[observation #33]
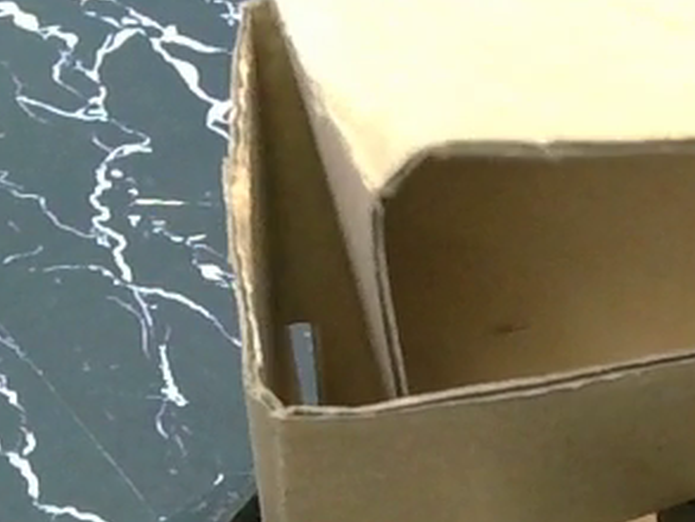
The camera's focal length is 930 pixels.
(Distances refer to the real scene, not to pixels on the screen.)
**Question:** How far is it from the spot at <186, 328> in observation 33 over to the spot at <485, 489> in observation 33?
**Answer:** Approximately 0.236 metres

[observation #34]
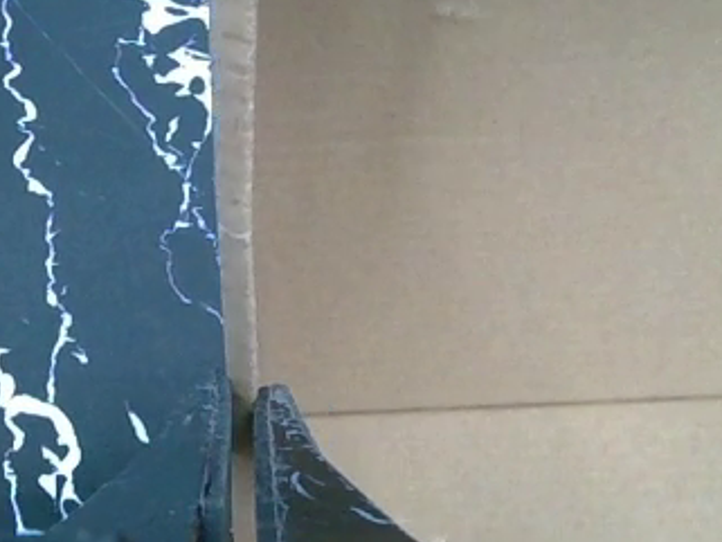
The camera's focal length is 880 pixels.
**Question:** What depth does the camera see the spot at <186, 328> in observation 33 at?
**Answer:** Approximately 0.327 metres

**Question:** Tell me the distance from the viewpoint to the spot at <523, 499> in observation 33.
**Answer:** Approximately 0.105 metres

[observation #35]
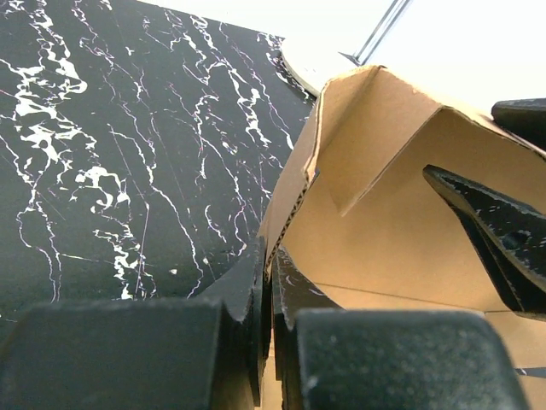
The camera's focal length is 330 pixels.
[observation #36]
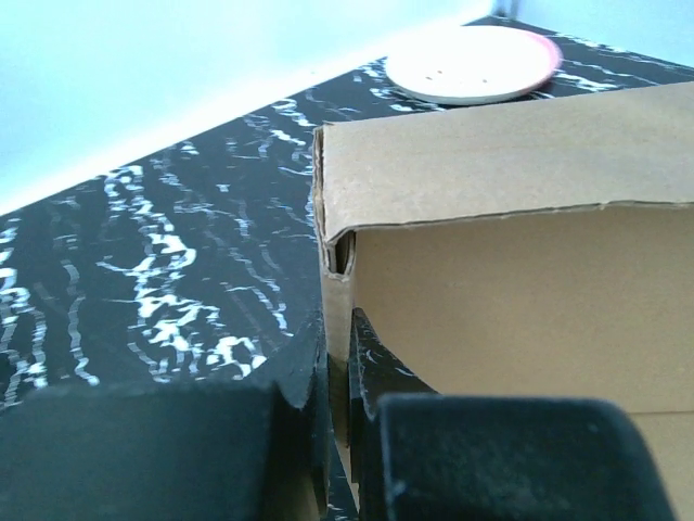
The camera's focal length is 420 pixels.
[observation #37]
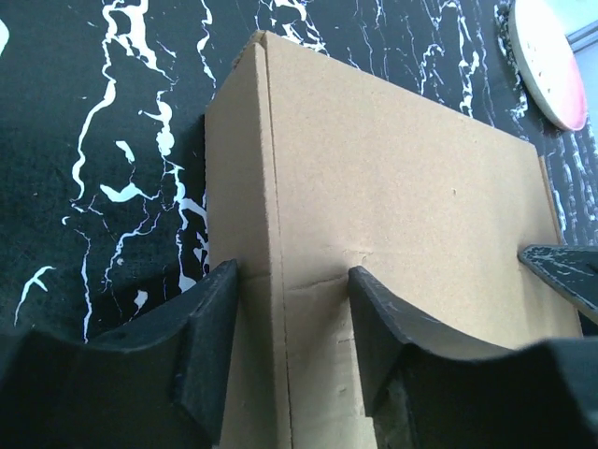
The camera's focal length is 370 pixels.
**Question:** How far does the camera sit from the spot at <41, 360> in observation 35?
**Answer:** Approximately 0.033 metres

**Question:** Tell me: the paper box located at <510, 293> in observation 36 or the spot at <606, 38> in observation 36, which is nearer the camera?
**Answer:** The paper box located at <510, 293> in observation 36

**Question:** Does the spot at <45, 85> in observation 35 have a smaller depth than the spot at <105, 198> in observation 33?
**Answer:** Yep

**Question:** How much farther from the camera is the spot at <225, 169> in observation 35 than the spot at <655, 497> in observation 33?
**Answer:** 0.219 metres

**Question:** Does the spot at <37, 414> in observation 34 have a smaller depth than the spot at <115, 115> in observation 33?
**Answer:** Yep

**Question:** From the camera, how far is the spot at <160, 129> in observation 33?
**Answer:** Approximately 0.409 metres

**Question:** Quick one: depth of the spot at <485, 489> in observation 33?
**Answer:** Approximately 0.101 metres

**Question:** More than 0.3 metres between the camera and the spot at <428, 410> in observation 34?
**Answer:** Nope

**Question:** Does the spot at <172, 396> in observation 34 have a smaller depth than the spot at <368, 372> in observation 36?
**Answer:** Nope

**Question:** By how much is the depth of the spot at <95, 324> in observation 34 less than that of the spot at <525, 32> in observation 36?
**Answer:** 0.315 metres

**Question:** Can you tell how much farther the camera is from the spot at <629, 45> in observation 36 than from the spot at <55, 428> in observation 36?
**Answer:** Approximately 0.521 metres

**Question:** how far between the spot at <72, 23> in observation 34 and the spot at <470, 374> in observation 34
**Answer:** Approximately 0.209 metres

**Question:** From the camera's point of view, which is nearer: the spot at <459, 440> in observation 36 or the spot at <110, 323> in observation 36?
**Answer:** The spot at <459, 440> in observation 36

